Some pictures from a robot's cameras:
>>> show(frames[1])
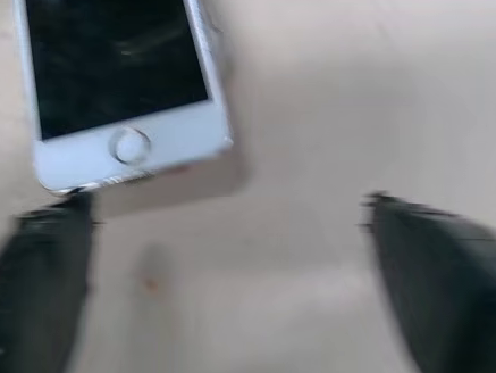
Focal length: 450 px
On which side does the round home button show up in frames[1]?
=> left
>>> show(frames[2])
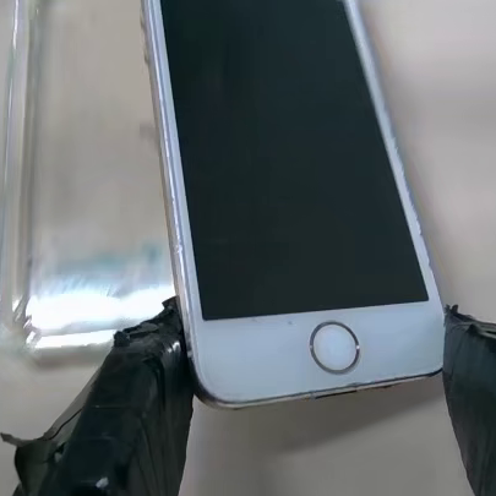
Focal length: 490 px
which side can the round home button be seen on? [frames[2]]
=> right
